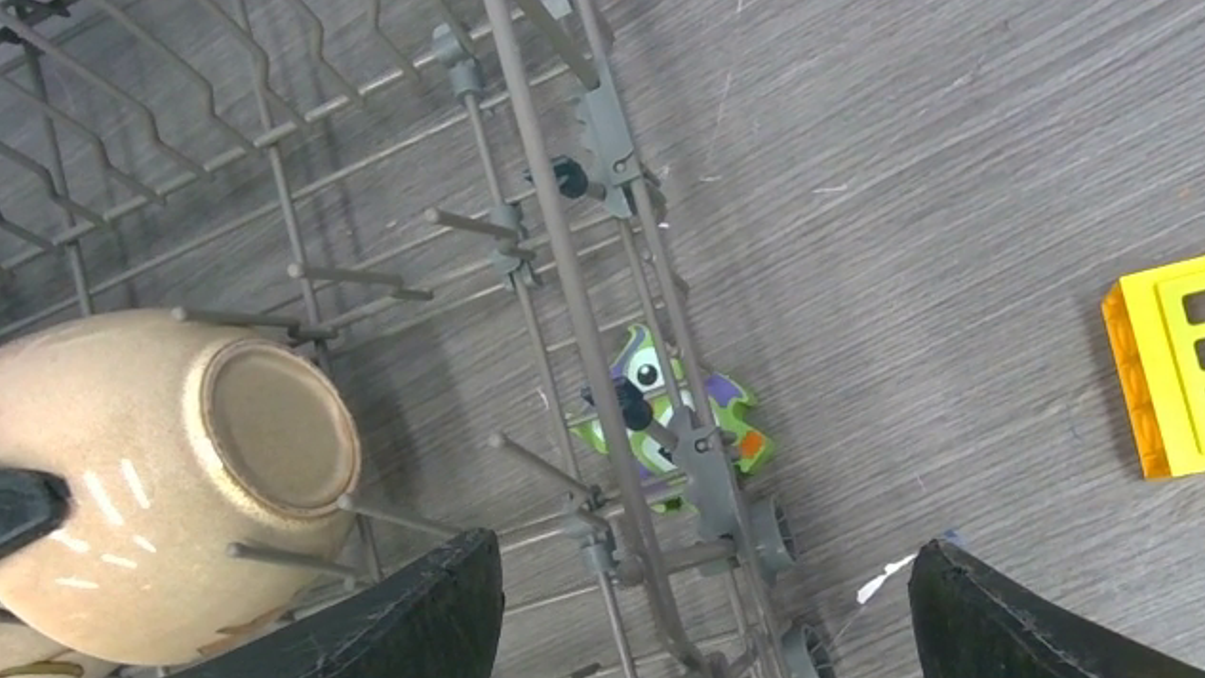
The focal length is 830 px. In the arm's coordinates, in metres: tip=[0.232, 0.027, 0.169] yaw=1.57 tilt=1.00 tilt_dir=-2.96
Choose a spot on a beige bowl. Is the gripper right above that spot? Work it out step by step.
Beige bowl: at (189, 427)
Going straight down, the gripper lands at: (829, 548)
Offset right in the image ≈ -0.167 m
Offset up in the image ≈ 0.036 m
Image right, in the arm's axes = (cos(yaw), sin(yaw)) = (cos(1.57), sin(1.57)) = (0.001, 1.000)
Image up, in the arm's axes = (-sin(yaw), cos(yaw)) = (-1.000, 0.001)
Move = offset right * image right + offset up * image up = -0.167 * (0.001, 1.000) + 0.036 * (-1.000, 0.001) = (-0.036, -0.167) m
Goal = tip + move = (0.232, 0.027) + (-0.036, -0.167) = (0.196, -0.140) m
Distance to move = sqrt((-0.036)^2 + (-0.167)^2) = 0.171 m
Lined up (within 0.02 m)? 0.171 >= 0.02, so no
